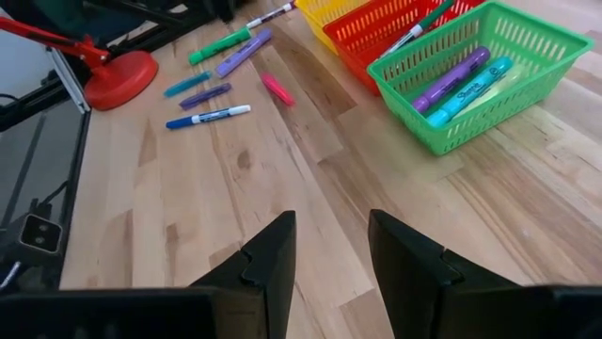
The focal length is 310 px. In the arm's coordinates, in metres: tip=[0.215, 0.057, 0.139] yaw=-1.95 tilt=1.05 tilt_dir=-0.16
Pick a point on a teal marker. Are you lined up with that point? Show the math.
Teal marker: at (467, 91)
Spot straight below the gripper: (394, 312)
Gap right in the picture ≈ 0.106 m
Gap up in the picture ≈ 0.190 m
Picture right, in the arm's axes = (cos(yaw), sin(yaw)) = (cos(-1.95), sin(-1.95)) = (-0.370, -0.929)
Picture up, in the arm's axes = (-sin(yaw), cos(yaw)) = (0.929, -0.370)
Move = gap right × picture right + gap up × picture up = 0.106 × (-0.370, -0.929) + 0.190 × (0.929, -0.370) = (0.137, -0.169) m
Target = tip + move = (0.215, 0.057) + (0.137, -0.169) = (0.352, -0.112) m
Distance to move = √(0.137² + (-0.169)²) = 0.218 m
Lined up (within 0.02 m)? 0.218 ≥ 0.02, so no
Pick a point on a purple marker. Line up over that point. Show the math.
Purple marker: at (450, 80)
Spot straight below the gripper: (394, 312)
Gap right in the picture ≈ 0.096 m
Gap up in the picture ≈ 0.215 m
Picture right, in the arm's axes = (cos(yaw), sin(yaw)) = (cos(-1.95), sin(-1.95)) = (-0.370, -0.929)
Picture up, in the arm's axes = (-sin(yaw), cos(yaw)) = (0.929, -0.370)
Move = gap right × picture right + gap up × picture up = 0.096 × (-0.370, -0.929) + 0.215 × (0.929, -0.370) = (0.164, -0.169) m
Target = tip + move = (0.215, 0.057) + (0.164, -0.169) = (0.379, -0.112) m
Distance to move = √(0.164² + (-0.169)²) = 0.235 m
Lined up before moving (within 0.02 m)? 0.235 ≥ 0.02, so no
